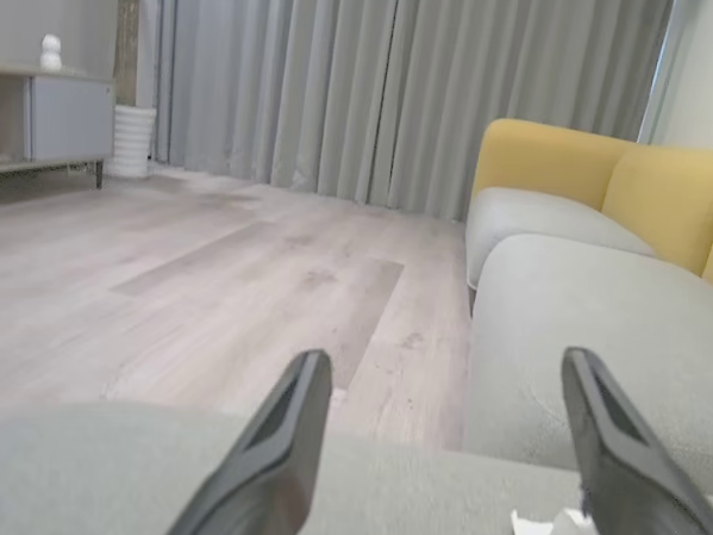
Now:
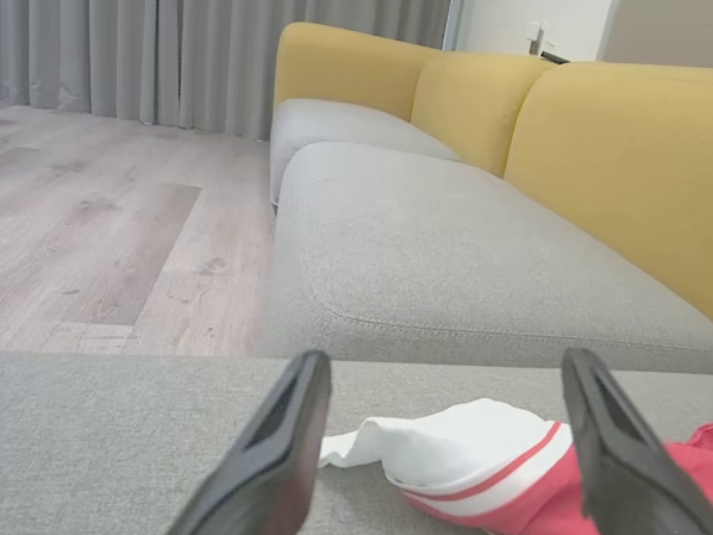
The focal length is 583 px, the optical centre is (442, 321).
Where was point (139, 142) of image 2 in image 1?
[354, 220]
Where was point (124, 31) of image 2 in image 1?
[351, 124]
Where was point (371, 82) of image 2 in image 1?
[567, 173]
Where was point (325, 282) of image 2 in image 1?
[544, 385]
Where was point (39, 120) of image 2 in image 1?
[277, 198]
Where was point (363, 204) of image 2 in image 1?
[573, 305]
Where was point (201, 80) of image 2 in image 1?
[410, 166]
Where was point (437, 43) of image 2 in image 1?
[633, 135]
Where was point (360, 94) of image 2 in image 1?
[554, 184]
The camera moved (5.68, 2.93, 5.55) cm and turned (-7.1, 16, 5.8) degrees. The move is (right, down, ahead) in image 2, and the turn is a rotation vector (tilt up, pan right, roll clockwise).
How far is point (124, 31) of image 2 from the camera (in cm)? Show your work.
In image 1: (351, 124)
Lens distortion: too large to triangulate
Estimated depth ≈ 301.9 cm
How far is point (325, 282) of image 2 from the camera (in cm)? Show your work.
In image 1: (544, 385)
Lens distortion: small
Without the rotation = (544, 385) rotated by (7.1, -16, -5.8) degrees = (382, 310)
Shift in x = 382 - 325 = 57 px
Pixels from centre = 382 - 442 = -60 px
Depth = (focal length × move right - pixels from centre × move ahead) / shift = (583 × 5.68 - (-60) × 5.55) / 57 = (3311.44 - (-333)) / 57 = 3644.44 / 57 = 63.9 cm
